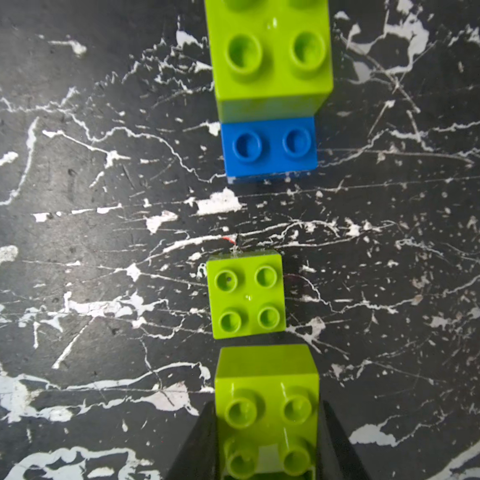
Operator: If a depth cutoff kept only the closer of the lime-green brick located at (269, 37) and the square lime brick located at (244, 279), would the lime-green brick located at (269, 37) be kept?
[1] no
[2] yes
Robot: [2] yes
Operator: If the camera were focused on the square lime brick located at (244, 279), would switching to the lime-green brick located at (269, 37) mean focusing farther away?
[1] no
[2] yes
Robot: [1] no
